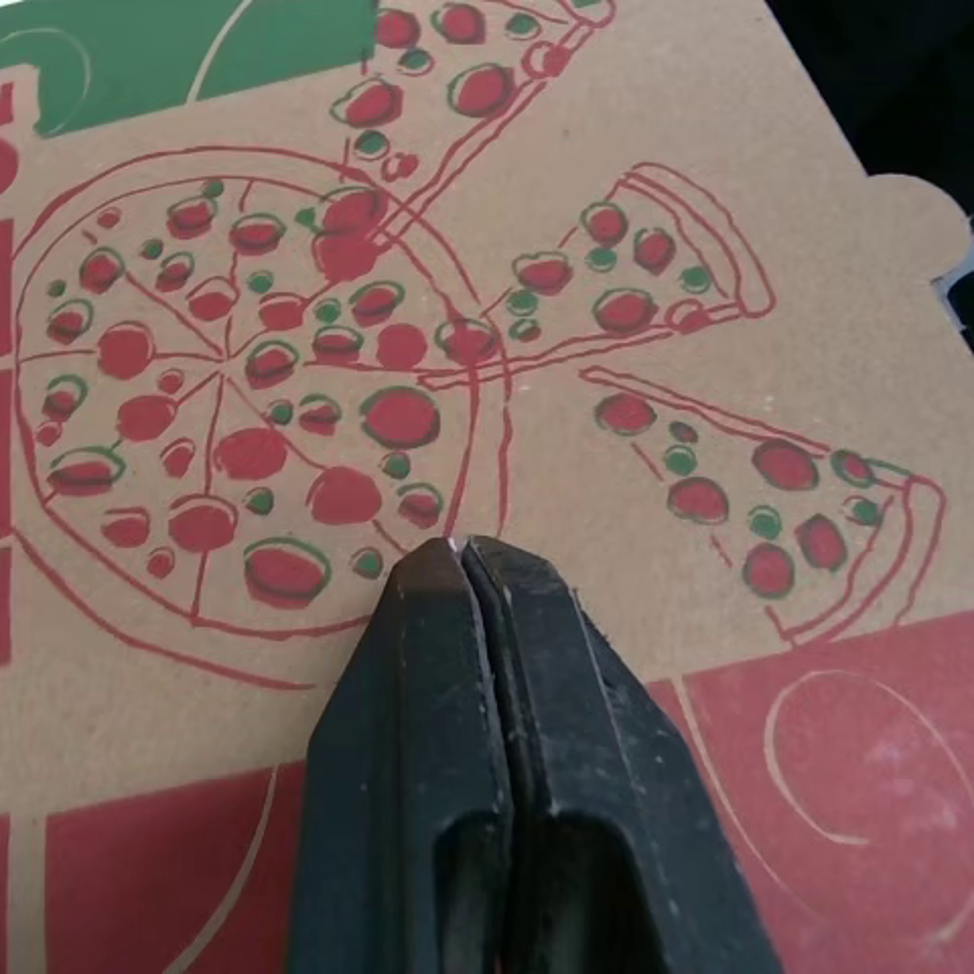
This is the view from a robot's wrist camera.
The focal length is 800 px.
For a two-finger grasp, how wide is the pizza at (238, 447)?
Approx. 71 millimeters.
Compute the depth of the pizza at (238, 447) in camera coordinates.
Approx. 115 millimeters.
